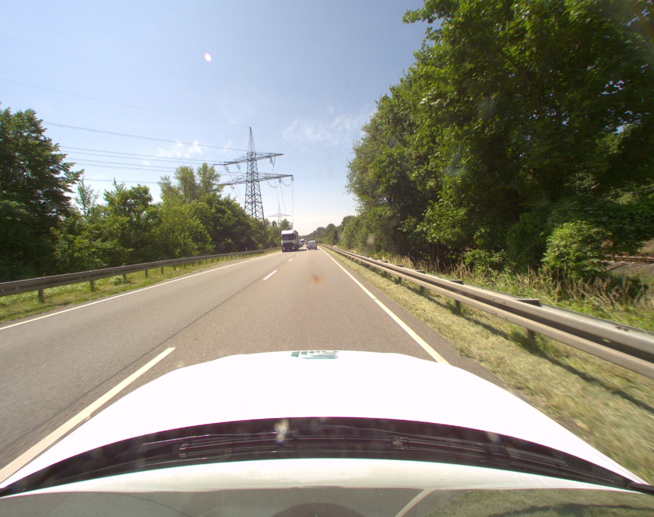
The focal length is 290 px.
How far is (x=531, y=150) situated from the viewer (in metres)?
7.82

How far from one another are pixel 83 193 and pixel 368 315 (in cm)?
2593

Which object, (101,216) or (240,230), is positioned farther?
(240,230)

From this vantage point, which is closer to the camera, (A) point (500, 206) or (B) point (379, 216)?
(A) point (500, 206)

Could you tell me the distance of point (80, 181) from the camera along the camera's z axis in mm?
17866

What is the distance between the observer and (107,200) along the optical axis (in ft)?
77.2

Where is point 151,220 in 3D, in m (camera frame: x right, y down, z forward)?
(-17.99, -3.83, 28.50)

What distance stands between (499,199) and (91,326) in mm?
14714

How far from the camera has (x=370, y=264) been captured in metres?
14.2

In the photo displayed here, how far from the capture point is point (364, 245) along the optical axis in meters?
31.3

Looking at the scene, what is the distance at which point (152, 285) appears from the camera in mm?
10805

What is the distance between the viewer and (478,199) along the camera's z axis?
37.5ft

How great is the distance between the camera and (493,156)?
31.5 feet

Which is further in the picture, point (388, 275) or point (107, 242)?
point (107, 242)

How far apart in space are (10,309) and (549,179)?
1591cm

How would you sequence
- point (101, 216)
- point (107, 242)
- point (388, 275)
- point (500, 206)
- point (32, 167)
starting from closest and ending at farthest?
point (388, 275), point (500, 206), point (32, 167), point (107, 242), point (101, 216)

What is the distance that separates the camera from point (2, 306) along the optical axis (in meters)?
8.01

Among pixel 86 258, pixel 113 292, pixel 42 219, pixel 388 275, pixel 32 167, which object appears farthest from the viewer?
pixel 42 219

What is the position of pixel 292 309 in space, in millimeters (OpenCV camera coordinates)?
(-790, 1134, 6606)

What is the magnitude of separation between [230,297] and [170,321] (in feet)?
8.09

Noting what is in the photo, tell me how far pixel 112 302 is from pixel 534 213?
507 inches

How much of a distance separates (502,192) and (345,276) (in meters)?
7.56

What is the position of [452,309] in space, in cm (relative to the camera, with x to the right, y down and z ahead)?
(248, 99, 604)
